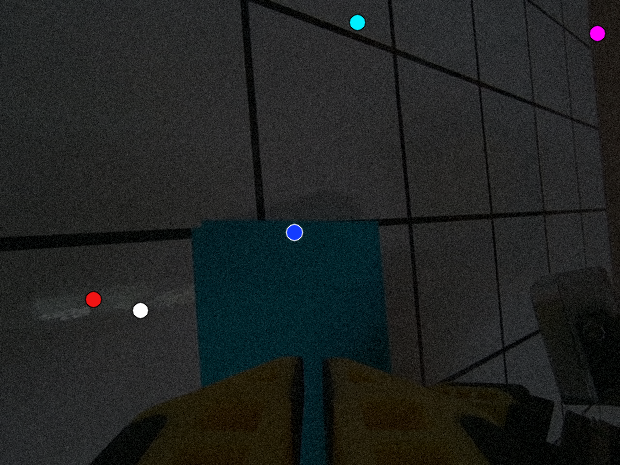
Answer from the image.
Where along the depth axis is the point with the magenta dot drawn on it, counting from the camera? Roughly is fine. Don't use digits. fifty-one centimetres
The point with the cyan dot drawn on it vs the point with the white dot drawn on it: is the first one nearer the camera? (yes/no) no
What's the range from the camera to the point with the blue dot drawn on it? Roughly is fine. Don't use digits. seventeen centimetres
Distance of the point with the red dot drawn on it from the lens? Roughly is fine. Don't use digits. twelve centimetres
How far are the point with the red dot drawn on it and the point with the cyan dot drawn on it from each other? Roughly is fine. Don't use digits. nineteen centimetres
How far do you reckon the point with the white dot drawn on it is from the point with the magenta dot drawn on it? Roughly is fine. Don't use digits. sixty-six centimetres
